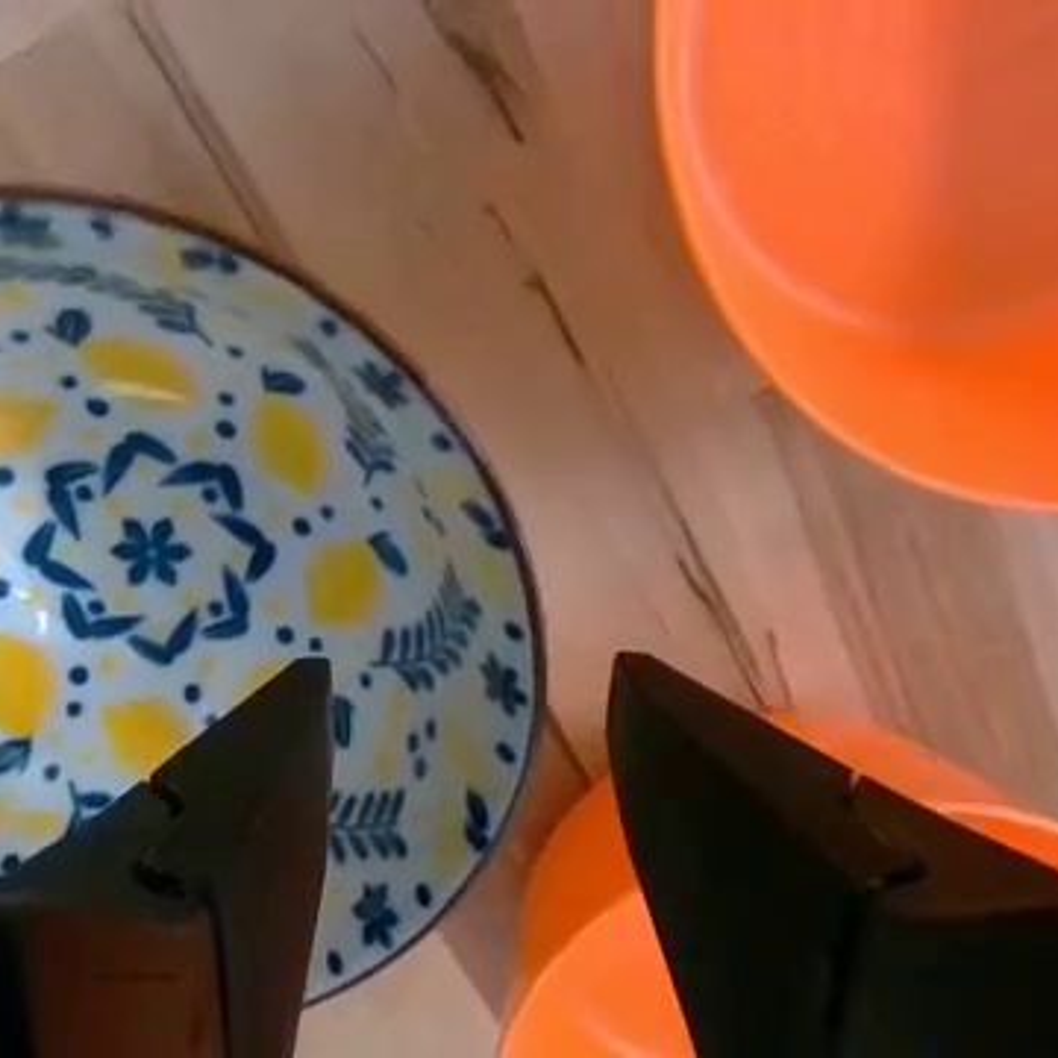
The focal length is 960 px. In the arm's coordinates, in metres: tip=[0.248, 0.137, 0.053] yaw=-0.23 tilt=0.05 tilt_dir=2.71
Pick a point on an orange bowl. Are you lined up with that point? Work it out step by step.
Orange bowl: at (991, 180)
Where the gripper would land: (480, 626)
Error right in the image ≈ 0.080 m
Error up in the image ≈ 0.056 m
Image right, in the arm's axes = (cos(yaw), sin(yaw)) = (cos(-0.23), sin(-0.23)) = (0.974, -0.228)
Image up, in the arm's axes = (-sin(yaw), cos(yaw)) = (0.228, 0.974)
Move = error right × image right + error up × image up = 0.080 × (0.974, -0.228) + 0.056 × (0.228, 0.974) = (0.091, 0.036) m
Target = tip + move = (0.248, 0.137) + (0.091, 0.036) = (0.339, 0.173) m
Distance to move = √(0.091² + 0.036²) = 0.098 m
Lined up (within 0.02 m)? 0.098 ≥ 0.02, so no
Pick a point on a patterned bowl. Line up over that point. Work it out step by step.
Patterned bowl: at (24, 471)
Where the gripper would land: (480, 626)
Error right in the image ≈ -0.073 m
Error up in the image ≈ 0.012 m
Image right, in the arm's axes = (cos(yaw), sin(yaw)) = (cos(-0.23), sin(-0.23)) = (0.974, -0.228)
Image up, in the arm's axes = (-sin(yaw), cos(yaw)) = (0.228, 0.974)
Move = error right × image right + error up × image up = -0.073 × (0.974, -0.228) + 0.012 × (0.228, 0.974) = (-0.068, 0.028) m
Target = tip + move = (0.248, 0.137) + (-0.068, 0.028) = (0.180, 0.165) m
Distance to move = √((-0.068)² + 0.028²) = 0.074 m
Lined up before moving (within 0.02 m)? 0.074 ≥ 0.02, so no
